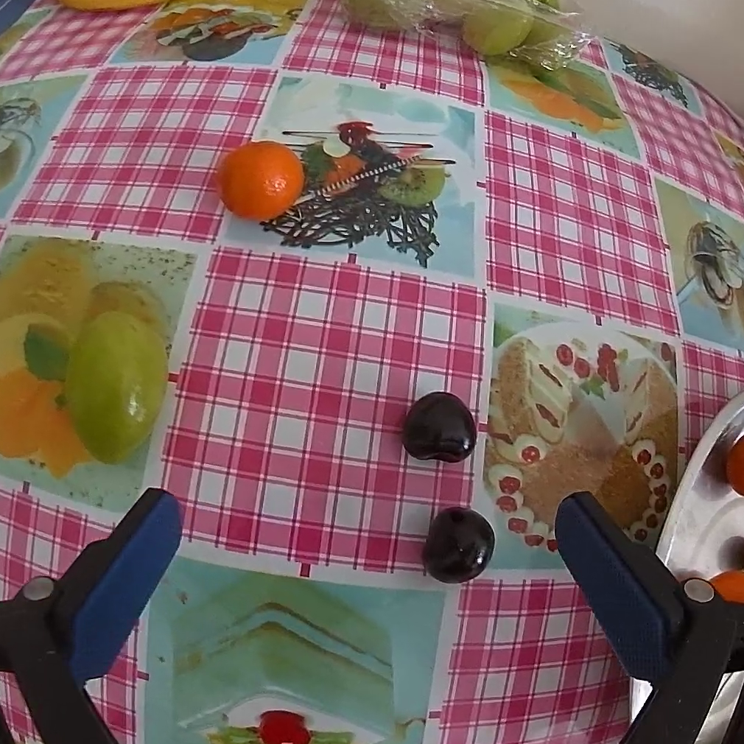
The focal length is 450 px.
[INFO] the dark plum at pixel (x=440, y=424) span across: 27mm
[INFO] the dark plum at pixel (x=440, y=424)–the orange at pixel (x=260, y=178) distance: 118mm
